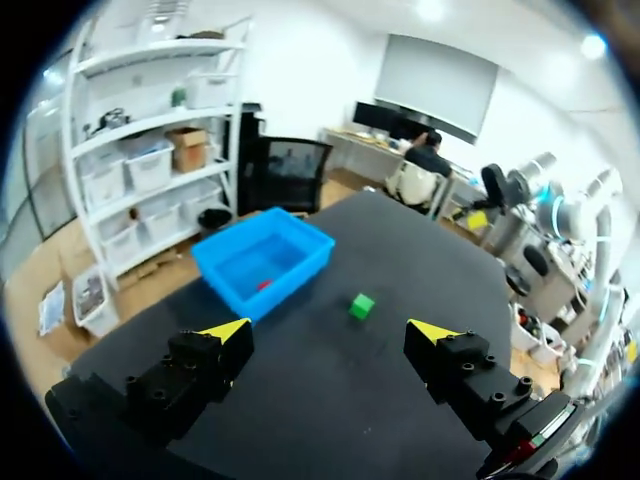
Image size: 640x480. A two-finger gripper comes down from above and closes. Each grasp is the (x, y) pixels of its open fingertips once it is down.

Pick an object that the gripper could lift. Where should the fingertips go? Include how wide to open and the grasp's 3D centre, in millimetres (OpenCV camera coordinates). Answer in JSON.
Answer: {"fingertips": [[348, 302], [371, 316]], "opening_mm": 51, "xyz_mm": [58, 120, 376]}

